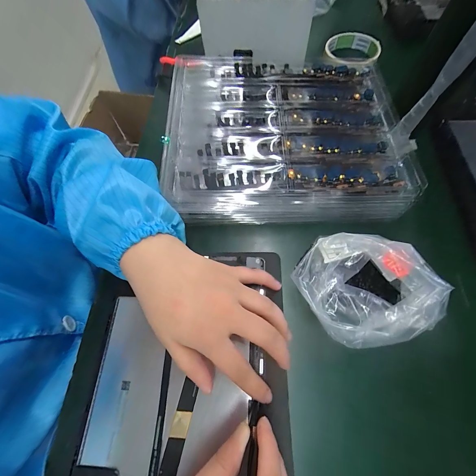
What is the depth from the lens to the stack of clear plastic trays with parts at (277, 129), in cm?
29.6
